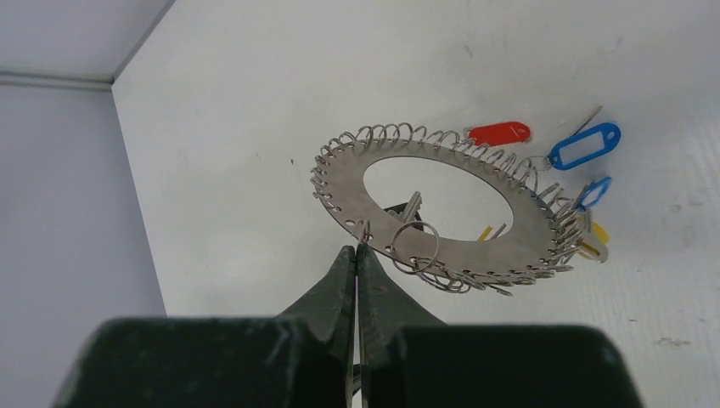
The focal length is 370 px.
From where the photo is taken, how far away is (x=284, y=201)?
1.619 ft

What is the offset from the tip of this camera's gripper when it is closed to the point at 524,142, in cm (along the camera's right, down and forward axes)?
(13.1, -6.9, 14.1)

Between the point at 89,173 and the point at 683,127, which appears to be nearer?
the point at 683,127

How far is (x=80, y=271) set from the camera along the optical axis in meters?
0.78

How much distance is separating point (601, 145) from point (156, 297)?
37.52 inches

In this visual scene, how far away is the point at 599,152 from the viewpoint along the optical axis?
0.26m

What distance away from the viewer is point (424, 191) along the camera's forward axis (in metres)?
0.35

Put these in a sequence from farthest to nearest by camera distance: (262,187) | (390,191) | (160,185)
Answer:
(160,185), (262,187), (390,191)

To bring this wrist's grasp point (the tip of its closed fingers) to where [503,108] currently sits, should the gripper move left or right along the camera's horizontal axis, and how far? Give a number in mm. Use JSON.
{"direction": "right", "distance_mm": 117}

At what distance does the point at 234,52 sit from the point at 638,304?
53.5cm

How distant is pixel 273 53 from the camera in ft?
1.51

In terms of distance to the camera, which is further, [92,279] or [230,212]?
[92,279]

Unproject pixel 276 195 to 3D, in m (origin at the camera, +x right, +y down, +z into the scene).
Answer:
(-0.115, -0.016, 0.501)

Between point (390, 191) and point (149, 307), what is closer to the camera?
point (390, 191)

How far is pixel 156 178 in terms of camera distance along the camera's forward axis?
0.74m

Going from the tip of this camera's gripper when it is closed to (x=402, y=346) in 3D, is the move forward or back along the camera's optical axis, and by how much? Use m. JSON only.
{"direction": "back", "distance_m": 0.117}

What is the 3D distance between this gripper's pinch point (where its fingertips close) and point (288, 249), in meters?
0.37

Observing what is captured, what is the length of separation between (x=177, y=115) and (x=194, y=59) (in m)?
0.11

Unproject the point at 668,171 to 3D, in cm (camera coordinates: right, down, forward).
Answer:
(20.1, -2.3, 23.7)

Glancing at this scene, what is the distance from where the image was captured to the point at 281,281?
0.53 m

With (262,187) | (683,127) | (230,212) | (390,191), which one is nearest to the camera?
(683,127)

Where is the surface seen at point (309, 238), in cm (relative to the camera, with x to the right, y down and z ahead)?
(-6.6, 4.0, 47.2)

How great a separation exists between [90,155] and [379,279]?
37.75 inches

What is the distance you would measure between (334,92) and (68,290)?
0.74 metres

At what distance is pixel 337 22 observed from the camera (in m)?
0.39

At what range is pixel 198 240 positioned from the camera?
66.7cm

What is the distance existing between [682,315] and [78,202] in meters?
1.00
